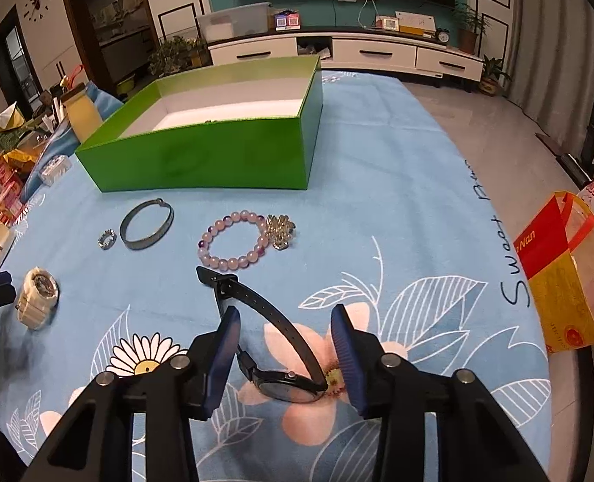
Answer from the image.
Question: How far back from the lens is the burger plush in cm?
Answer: I can't find the burger plush in this picture.

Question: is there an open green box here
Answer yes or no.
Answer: Yes

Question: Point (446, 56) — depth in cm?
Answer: 129.5 cm

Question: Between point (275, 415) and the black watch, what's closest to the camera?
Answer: Point (275, 415)

